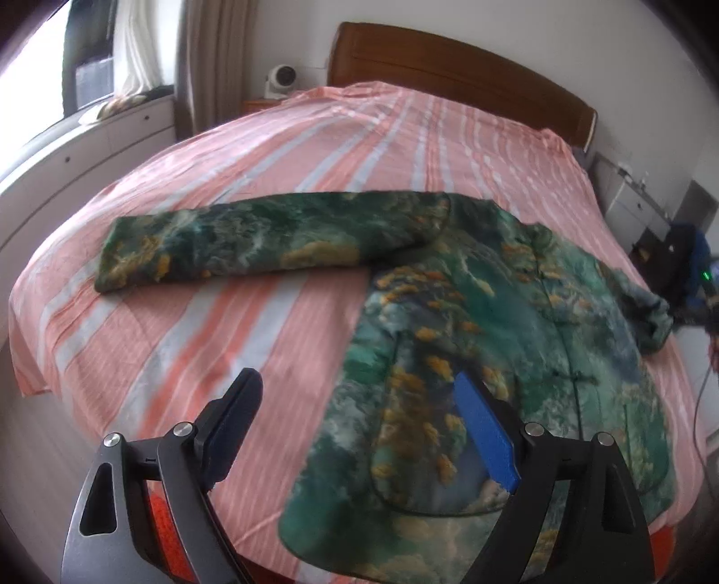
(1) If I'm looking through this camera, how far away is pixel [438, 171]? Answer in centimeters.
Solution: 67.2 cm.
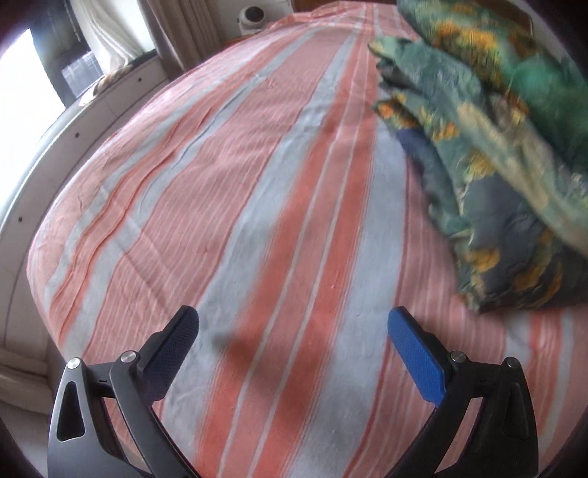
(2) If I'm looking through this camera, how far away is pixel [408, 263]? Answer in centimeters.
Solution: 11.7 cm.
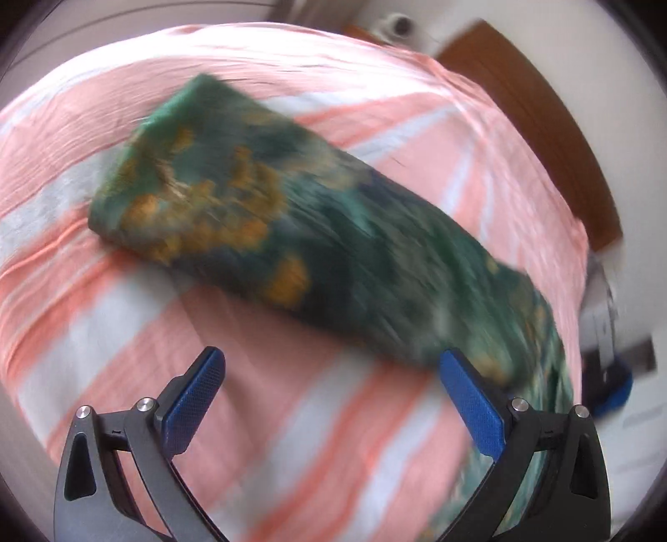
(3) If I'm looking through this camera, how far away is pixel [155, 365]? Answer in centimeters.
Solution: 8.5 cm.
